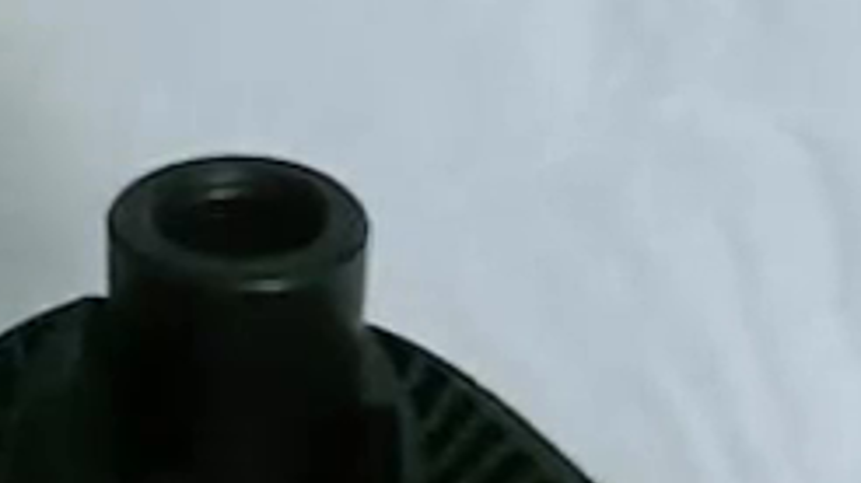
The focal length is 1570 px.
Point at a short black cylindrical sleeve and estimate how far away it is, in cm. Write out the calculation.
Location: (236, 313)
Edge pixels: (110, 411), (358, 421)
Size in pixels = √((358 - 110)² + (421 - 411)²) = 248 px
Real size ≈ 2.0 cm
Depth = focal length × real size / size in pixels = 1570 × 2.0 / 248 = 12.7 cm
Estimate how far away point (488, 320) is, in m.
0.182
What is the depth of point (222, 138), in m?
0.186
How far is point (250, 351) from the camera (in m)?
0.121
